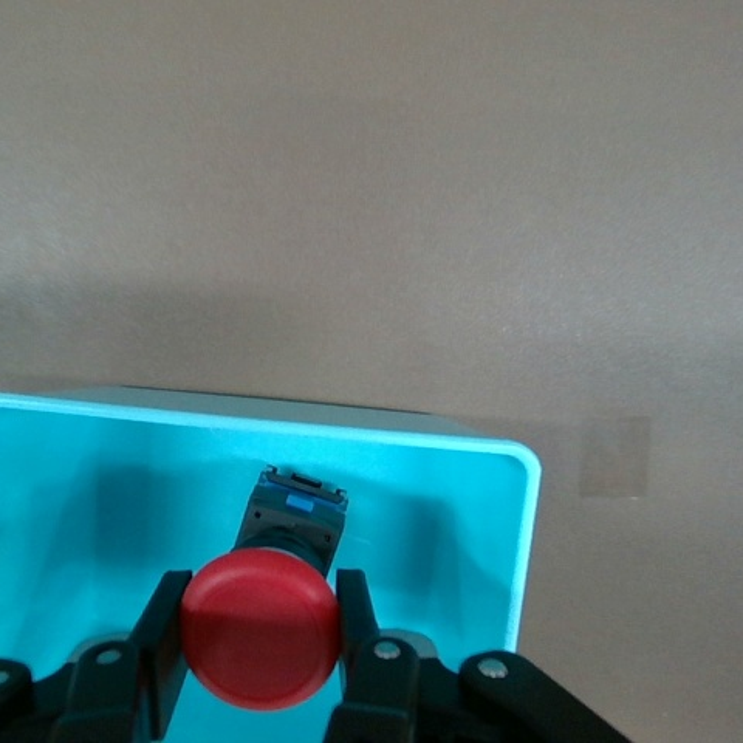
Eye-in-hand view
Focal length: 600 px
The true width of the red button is 0.04 m.
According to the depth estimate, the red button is 0.14 m from the camera.
